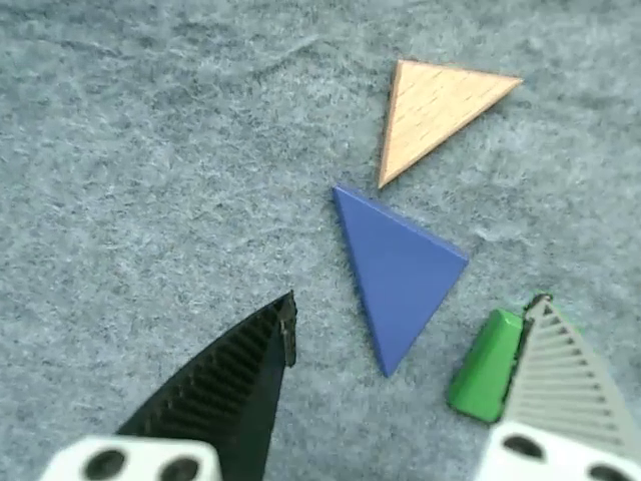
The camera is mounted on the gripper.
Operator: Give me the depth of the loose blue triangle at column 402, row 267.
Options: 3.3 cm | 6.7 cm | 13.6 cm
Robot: 13.6 cm
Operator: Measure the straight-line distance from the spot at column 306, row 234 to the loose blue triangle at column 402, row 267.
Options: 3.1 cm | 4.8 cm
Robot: 3.1 cm
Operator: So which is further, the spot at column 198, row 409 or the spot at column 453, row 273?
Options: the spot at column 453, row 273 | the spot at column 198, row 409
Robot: the spot at column 453, row 273
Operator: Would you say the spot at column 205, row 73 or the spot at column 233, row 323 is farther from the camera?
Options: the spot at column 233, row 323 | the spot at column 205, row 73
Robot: the spot at column 233, row 323
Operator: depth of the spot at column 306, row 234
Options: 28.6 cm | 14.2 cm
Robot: 14.2 cm
